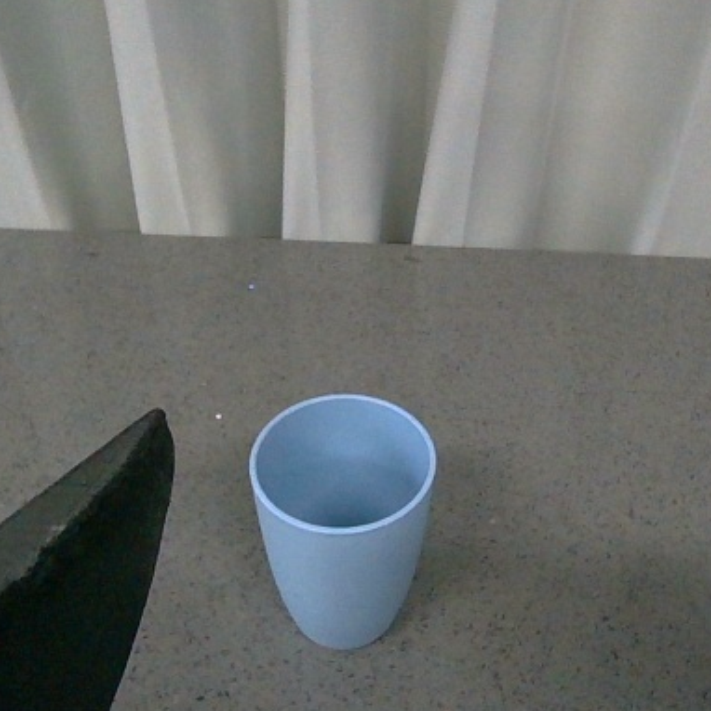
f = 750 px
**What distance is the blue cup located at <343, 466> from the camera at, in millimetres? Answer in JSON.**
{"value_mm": 368}

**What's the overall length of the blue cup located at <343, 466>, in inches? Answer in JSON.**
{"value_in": 4.4}

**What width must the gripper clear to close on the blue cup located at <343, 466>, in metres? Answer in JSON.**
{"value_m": 0.070}

